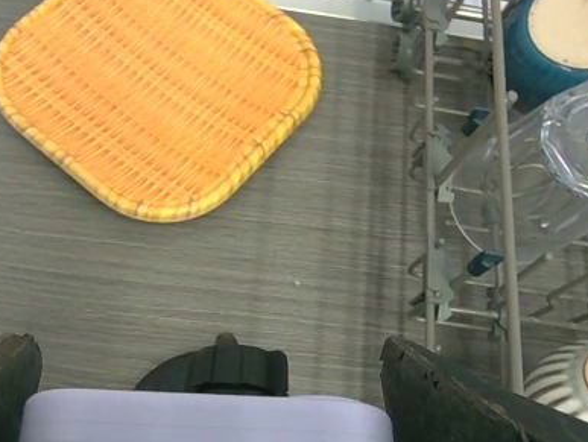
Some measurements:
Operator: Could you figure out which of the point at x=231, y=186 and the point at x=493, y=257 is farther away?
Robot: The point at x=231, y=186.
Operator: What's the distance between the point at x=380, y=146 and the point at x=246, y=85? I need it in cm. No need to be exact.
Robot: 11 cm.
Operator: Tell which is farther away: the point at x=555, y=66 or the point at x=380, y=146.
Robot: The point at x=380, y=146.
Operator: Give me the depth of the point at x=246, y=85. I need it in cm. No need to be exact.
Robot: 44 cm.
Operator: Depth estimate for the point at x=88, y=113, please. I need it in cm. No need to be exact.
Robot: 41 cm.
